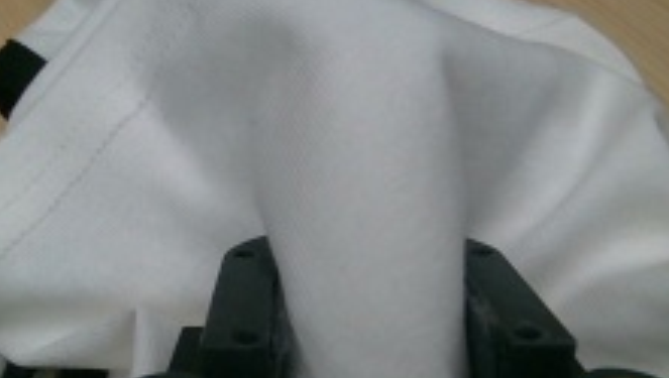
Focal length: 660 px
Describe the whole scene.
A white piece of fabric with visible stitching fills most of the view, lying over a light wood-coloured surface. Two black gripper fingers are at the bottom, with a raised fold of the fabric between them. A small black patch shows at the upper left edge.

Estimate depth: point x=295, y=40. (in cm) Answer in JSON.
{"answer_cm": 9.4}

From where this photo was taken, how far away is point x=322, y=31 (cm)? Answer in JSON.
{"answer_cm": 9.3}

How much distance separates the camera from the white garment at x=370, y=164 (cm)? Answer in JSON.
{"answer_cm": 8.5}

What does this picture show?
It shows a black gripper with a fold of white fabric between its two fingers, above a wood-coloured surface.

Estimate depth: point x=358, y=349. (in cm) Answer in JSON.
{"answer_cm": 7.8}

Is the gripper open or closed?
Partly open, with fabric between the jaws

